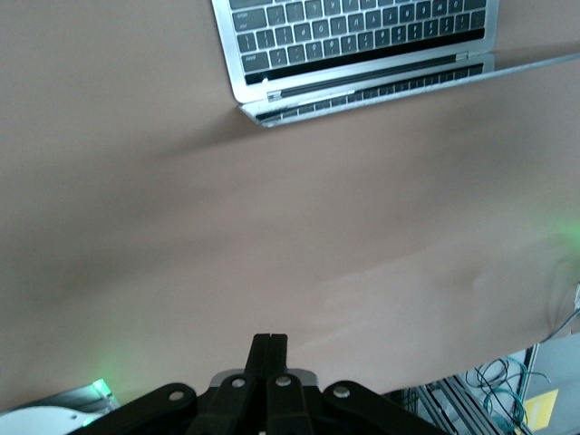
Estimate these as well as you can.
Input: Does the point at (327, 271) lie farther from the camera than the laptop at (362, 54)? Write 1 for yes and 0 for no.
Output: 1
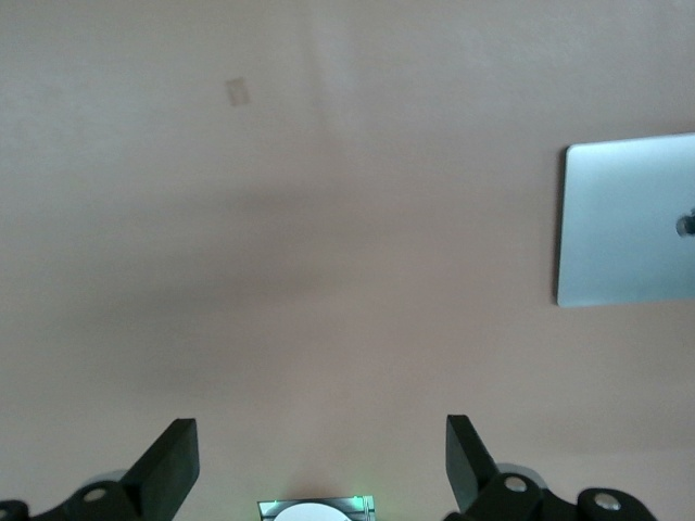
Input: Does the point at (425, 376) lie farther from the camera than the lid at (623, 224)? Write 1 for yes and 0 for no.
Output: 1
